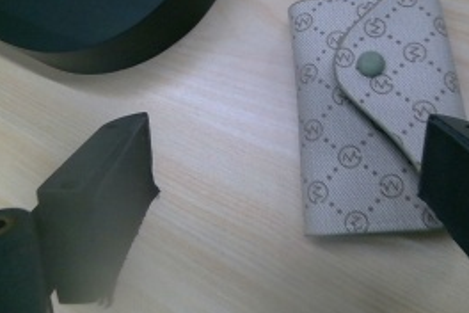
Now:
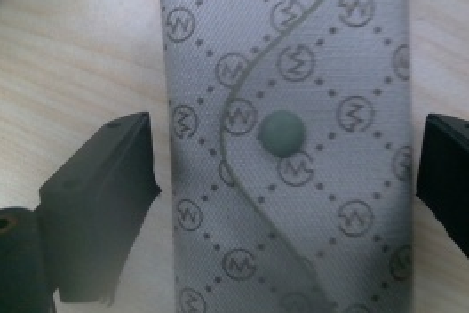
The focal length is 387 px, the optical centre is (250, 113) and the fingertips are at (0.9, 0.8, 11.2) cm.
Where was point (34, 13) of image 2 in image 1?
[207, 40]
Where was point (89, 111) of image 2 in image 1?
[241, 93]
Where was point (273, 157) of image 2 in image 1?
[366, 78]
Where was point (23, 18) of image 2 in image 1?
[200, 43]
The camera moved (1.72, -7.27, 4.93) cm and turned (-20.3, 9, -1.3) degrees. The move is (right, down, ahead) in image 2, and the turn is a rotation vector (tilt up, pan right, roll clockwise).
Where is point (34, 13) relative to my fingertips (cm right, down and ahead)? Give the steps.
In image 1: (207, 40)
Lens distortion: small
Corrected for the turn = (207, 40) rotated by (20.3, -9, 1.3) degrees = (136, -127)
Disparity in y = -127 - 13 = -140 px
Pixels from centre = -127 - 113 = -240 px
Depth = (focal length · move down - pixels from centre · move ahead) / disparity = (387 · (-7.27) - (-240) · 4.93) / (-140) = (-2813.49 - (-1183.2)) / (-140) = -1630.29 / (-140) = 11.6 cm
Right of the camera = (x - centre x) · depth / focal length = (34 - 250) · 11.6 / 387 = -6.5 cm
Down from the camera = (y - centre y) · depth / focal length = (13 - 113) · 11.6 / 387 = -3.0 cm
From the fingertips = (right, down, depth) - fingertips = (-6.5, -3.0, 11.6) - (0.9, 0.8, 11.2) = (-7.4, -3.8, 0.4) cm
Would closing now pinch that exact spot? no
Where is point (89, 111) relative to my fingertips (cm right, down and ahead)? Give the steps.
In image 1: (241, 93)
Lens distortion: small
Corrected for the turn = (241, 93) rotated by (20.3, -9, 1.3) degrees = (177, -56)
Disparity in y = -56 - 111 = -167 px
Pixels from centre = -56 - 113 = -169 px
Depth = (focal length · move down - pixels from centre · move ahead) / disparity = (387 · (-7.27) - (-169) · 4.93) / (-167) = (-2813.49 - (-833.17)) / (-167) = -1980.32 / (-167) = 11.9 cm
Right of the camera = (x - centre x) · depth / focal length = (89 - 250) · 11.9 / 387 = -5.0 cm
Down from the camera = (y - centre y) · depth / focal length = (111 - 113) · 11.9 / 387 = -0.1 cm
From the fingertips = (right, down, depth) - fingertips = (-5.0, -0.1, 11.9) - (0.9, 0.8, 11.2) = (-5.9, -0.9, 0.7) cm
Would closing now pinch that exact spot? no
